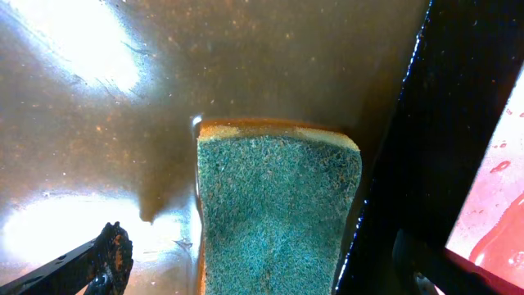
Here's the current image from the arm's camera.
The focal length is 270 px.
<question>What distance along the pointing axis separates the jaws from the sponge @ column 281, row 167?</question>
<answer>Around 0.4in to go.</answer>
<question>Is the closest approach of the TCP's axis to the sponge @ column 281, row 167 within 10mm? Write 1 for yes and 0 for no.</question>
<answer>0</answer>
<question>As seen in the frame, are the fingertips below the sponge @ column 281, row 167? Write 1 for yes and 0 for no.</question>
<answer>1.</answer>
